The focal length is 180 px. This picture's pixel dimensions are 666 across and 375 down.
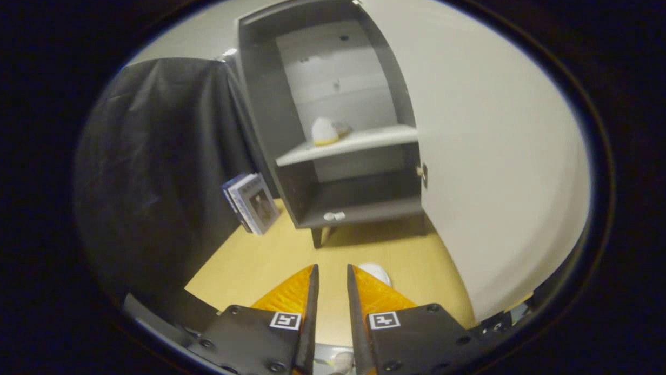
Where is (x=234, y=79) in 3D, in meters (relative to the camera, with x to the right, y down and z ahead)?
(-0.257, -0.329, 0.323)

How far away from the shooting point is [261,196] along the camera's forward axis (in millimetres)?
273

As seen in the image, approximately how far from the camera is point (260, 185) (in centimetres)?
27.1

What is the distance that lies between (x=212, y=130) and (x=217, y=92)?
0.416ft

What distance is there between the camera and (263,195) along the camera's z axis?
0.909 ft

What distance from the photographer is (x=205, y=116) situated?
28.6cm

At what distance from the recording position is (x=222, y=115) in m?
0.327

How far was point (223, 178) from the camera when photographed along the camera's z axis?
33.4 centimetres

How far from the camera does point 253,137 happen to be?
37.5 centimetres

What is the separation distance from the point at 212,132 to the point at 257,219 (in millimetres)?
252

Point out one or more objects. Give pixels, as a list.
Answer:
- yellow sole (325, 143)
- dark grey shoe cabinet (267, 103)
- small knob (419, 171)

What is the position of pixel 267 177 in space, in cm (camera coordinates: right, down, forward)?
(-15.5, -2.9, 40.2)

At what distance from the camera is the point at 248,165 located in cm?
38.8
